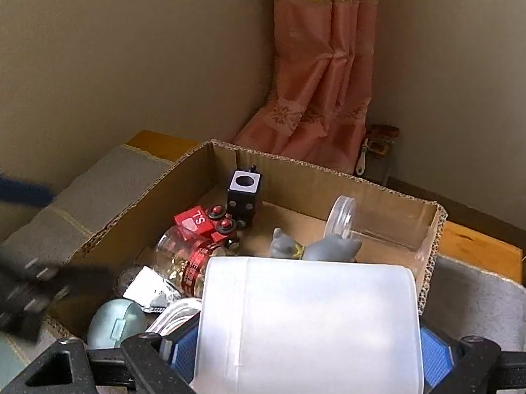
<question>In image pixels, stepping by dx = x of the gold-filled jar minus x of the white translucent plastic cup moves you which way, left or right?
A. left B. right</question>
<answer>A. left</answer>
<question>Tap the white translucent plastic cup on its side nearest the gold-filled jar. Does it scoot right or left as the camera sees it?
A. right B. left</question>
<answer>A. right</answer>
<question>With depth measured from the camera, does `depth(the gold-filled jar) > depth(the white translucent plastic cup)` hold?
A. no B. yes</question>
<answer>B. yes</answer>
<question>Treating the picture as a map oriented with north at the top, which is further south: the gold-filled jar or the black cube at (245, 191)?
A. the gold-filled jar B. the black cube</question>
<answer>A. the gold-filled jar</answer>
